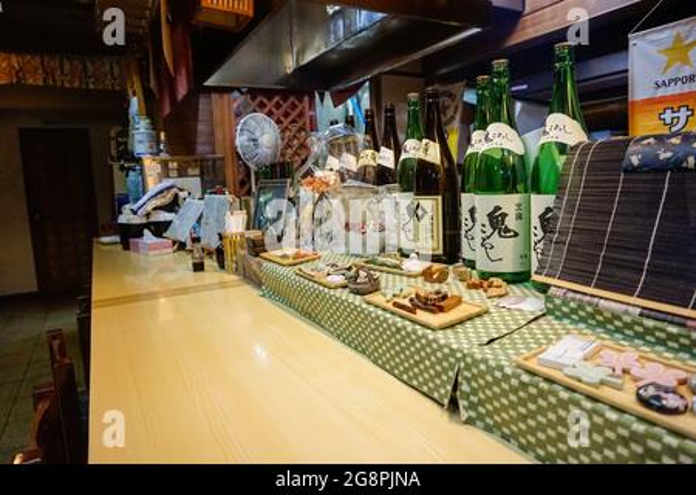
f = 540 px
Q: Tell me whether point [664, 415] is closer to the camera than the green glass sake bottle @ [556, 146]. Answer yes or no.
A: yes
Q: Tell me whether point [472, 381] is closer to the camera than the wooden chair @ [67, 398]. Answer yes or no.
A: yes
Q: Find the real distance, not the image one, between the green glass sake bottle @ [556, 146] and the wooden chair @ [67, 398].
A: 1.183m
